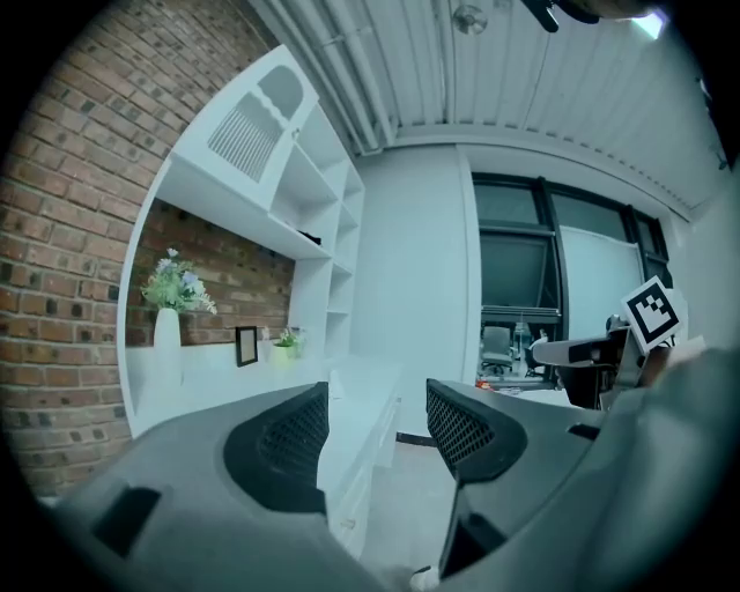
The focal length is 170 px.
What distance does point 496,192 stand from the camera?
4.700 ft

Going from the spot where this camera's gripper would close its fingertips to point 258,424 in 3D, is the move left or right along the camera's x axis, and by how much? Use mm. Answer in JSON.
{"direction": "left", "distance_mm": 48}

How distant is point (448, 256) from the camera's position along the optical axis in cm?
121.8

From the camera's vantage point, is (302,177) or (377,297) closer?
(302,177)

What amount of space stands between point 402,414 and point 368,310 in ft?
2.670

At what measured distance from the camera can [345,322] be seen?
1.034 meters

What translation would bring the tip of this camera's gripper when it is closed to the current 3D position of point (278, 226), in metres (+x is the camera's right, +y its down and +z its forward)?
(-0.322, -0.287, 0.396)

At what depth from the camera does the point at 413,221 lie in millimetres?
1316

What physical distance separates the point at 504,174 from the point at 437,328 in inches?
72.82

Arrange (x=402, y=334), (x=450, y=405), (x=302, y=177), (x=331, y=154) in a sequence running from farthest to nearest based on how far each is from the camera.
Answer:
(x=402, y=334) > (x=331, y=154) > (x=302, y=177) > (x=450, y=405)

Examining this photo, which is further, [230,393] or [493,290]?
[493,290]

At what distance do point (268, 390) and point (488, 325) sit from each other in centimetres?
175.8

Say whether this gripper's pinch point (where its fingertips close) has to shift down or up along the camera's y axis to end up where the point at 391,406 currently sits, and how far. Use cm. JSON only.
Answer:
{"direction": "down", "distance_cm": 32.1}

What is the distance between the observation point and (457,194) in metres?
1.261

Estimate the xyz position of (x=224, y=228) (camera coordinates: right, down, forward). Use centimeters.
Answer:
(-54.6, -25.4, 50.0)

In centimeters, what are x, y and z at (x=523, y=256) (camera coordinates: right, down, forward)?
(143.3, -40.2, 136.7)

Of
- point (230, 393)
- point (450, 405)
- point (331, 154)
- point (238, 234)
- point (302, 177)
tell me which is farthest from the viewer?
point (331, 154)

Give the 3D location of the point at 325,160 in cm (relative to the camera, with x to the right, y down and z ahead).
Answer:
(-29.0, -81.5, 85.9)

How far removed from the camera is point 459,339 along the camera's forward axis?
3.678ft

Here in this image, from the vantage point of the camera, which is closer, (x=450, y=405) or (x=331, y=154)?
(x=450, y=405)

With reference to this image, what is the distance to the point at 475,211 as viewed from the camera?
120.0 centimetres

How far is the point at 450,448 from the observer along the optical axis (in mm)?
63

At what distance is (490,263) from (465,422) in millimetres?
1779

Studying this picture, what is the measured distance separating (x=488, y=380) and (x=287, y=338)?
1.685m

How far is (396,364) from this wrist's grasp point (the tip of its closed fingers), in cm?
81.6

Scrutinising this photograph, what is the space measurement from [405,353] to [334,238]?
87.8 centimetres

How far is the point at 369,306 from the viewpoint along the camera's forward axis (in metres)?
1.302
